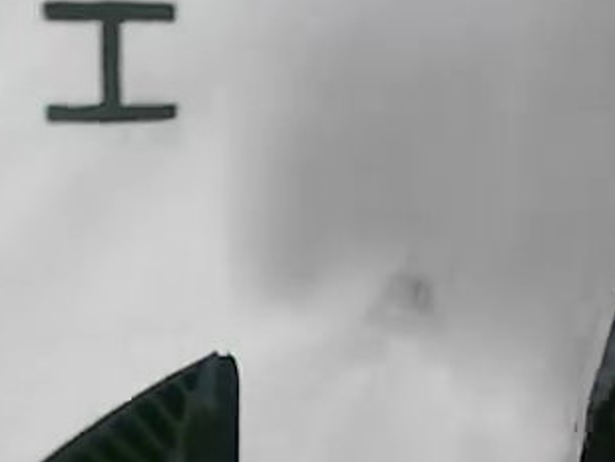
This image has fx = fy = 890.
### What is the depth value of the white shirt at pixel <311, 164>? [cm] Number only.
16.5

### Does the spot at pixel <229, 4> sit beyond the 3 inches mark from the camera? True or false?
True.

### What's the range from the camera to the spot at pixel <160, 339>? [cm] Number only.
17.4

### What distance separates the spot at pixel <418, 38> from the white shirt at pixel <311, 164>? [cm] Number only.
3.0

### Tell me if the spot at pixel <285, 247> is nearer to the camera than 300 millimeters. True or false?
True.

